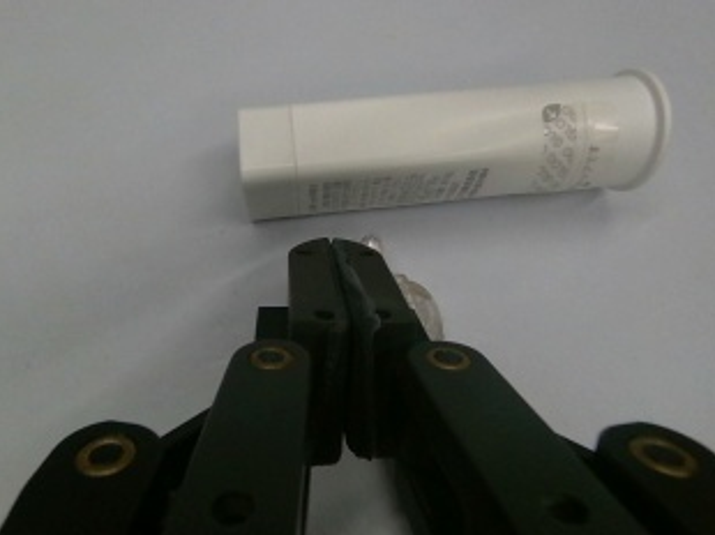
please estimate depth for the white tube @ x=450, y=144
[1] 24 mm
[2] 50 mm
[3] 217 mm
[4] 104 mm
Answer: 4
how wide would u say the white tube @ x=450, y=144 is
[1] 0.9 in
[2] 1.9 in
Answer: 1
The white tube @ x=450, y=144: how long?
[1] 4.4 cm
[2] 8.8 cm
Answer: 2
